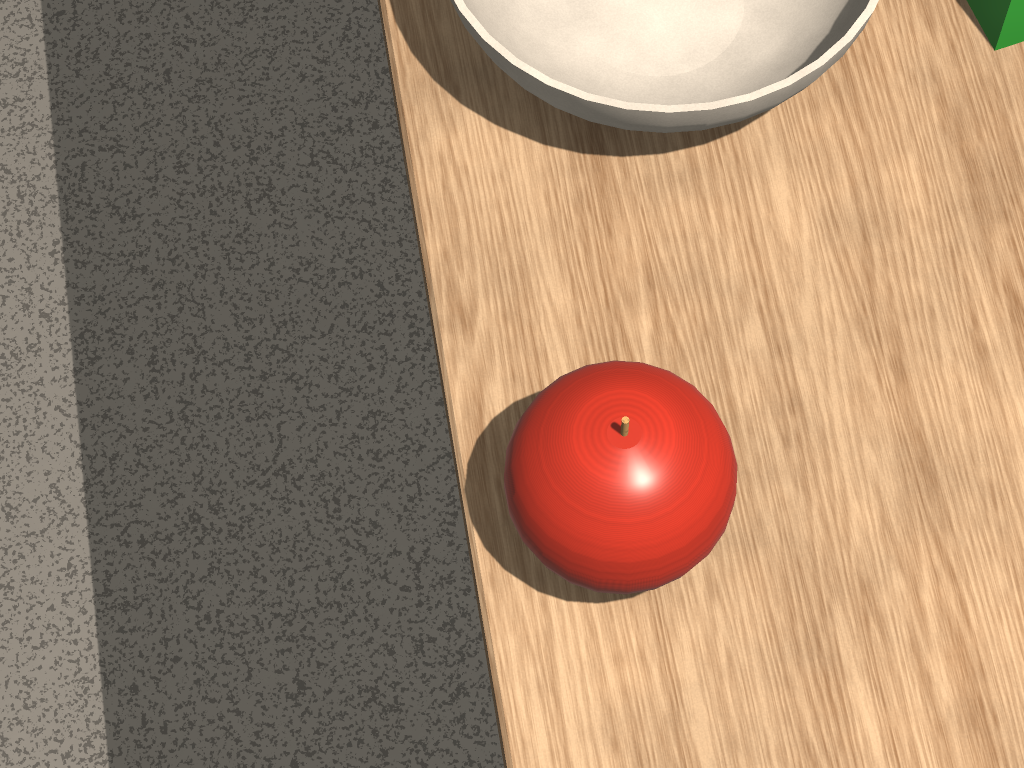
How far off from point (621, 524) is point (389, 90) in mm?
1282

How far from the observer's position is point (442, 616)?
1.771 metres

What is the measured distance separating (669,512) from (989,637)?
0.132 meters

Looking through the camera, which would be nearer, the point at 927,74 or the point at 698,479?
the point at 698,479

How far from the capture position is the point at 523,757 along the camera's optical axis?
0.773 m

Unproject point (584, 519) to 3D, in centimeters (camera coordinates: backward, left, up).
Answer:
(-74.3, -2.4, -4.4)

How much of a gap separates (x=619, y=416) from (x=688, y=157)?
6.44 inches

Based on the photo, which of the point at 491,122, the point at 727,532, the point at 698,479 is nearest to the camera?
the point at 698,479

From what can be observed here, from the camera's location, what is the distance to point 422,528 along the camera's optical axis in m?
1.803

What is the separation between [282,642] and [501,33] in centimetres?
96.6

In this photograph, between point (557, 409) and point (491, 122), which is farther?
point (491, 122)

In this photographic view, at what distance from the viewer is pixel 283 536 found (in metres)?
1.801

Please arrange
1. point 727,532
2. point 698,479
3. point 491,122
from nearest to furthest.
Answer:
1. point 698,479
2. point 727,532
3. point 491,122

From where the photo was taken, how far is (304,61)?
1.992 metres

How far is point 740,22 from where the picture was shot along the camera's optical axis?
0.896m

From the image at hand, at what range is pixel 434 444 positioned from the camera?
183.4cm

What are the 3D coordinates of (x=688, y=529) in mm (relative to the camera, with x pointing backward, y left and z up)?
(-748, -58, -48)

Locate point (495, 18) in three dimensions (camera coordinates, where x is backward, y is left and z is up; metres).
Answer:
(-0.877, 0.006, 0.141)

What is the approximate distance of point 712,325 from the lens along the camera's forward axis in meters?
0.843

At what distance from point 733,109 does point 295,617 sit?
40.35 inches

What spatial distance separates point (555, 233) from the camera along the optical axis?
0.860 m

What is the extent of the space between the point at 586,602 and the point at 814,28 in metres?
0.245

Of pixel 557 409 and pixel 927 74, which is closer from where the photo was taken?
pixel 557 409
